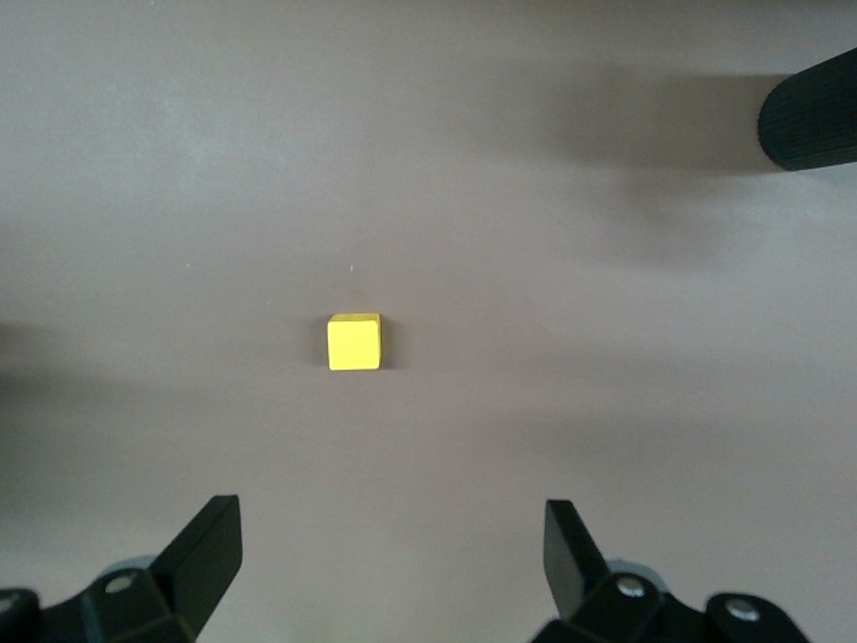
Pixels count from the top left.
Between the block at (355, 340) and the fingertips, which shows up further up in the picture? the block at (355, 340)
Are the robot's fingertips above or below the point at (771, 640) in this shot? above
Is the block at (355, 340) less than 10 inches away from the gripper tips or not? no
